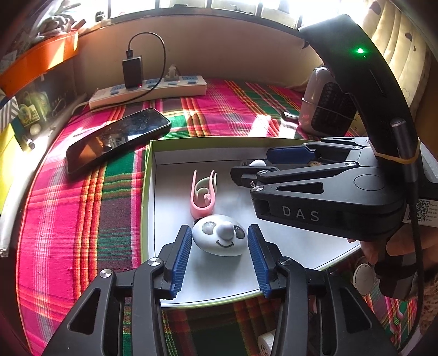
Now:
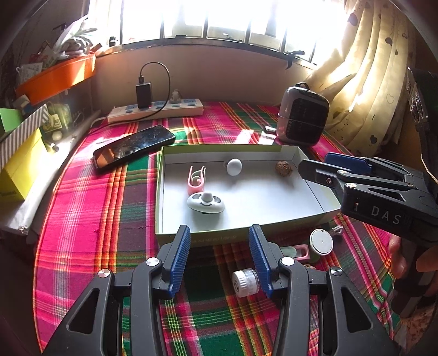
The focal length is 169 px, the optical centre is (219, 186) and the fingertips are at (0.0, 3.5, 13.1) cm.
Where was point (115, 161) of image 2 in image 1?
[92, 160]
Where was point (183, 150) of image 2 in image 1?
[180, 146]
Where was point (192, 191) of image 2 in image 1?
[197, 214]
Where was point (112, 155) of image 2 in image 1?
[88, 153]
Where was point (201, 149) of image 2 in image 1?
[208, 143]
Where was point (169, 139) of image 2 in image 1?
[163, 127]
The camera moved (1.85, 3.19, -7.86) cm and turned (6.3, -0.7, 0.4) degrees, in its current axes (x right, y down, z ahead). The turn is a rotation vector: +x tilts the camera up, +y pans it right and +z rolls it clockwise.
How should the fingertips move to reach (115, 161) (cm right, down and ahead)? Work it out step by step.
In image 1: (92, 160)
Lens distortion: too large to triangulate
Depth ~ 24.5 cm
Right of the camera ~ -17.4 cm
Down from the camera ~ -4.2 cm
Offset = (right, down, depth) - fingertips = (-17.4, -4.2, 24.5) - (0.0, 3.5, 13.1) = (-17.4, -7.7, 11.4) cm
Between the fingers? no
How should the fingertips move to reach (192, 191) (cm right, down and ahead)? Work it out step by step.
In image 1: (197, 214)
Lens distortion: small
Corrected for the turn = (197, 214) rotated by (-6.3, 0.7, -0.4) degrees = (199, 234)
Shift in y = 234 - 191 = 43 px
Pixels from centre = 234 - 186 = 48 px
Depth = (focal length * move down - pixels from centre * move ahead) / shift = (169 * 3.19 - 48 * (-7.86)) / 43 = (539.11 - (-377.28)) / 43 = 916.39 / 43 = 21.3 cm
Right of the camera = (x - centre x) * depth / focal length = (192 - 219) * 21.3 / 169 = -3.4 cm
Down from the camera = (y - centre y) * depth / focal length = (191 - 186) * 21.3 / 169 = 0.6 cm
Offset = (right, down, depth) - fingertips = (-3.4, 0.6, 21.3) - (0.0, 3.5, 13.1) = (-3.4, -2.9, 8.2) cm
Between the fingers? no
